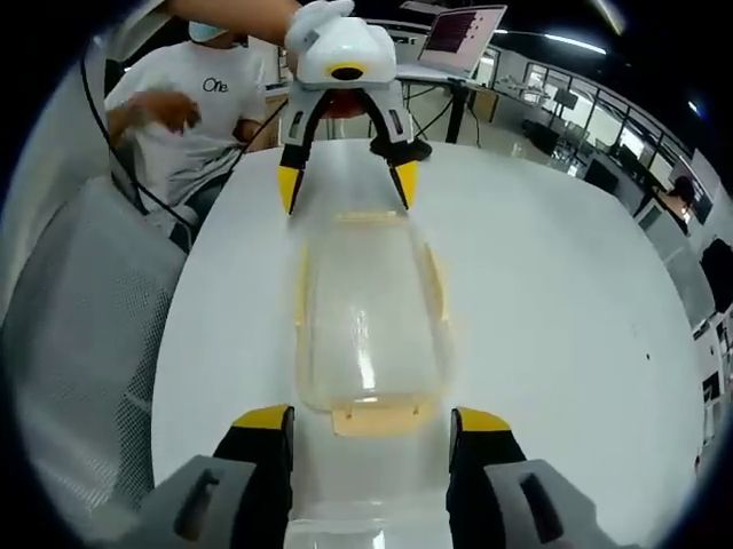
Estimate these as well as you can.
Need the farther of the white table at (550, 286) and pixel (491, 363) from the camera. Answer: The more distant is the white table at (550, 286).
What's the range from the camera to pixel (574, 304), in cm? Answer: It's 19.9 cm away.
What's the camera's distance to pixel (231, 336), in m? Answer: About 0.170 m.
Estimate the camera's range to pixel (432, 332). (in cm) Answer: The camera is 17.9 cm from pixel (432, 332).
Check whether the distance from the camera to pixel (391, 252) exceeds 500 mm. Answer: Nope.
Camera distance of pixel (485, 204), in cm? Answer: 28.5 cm.
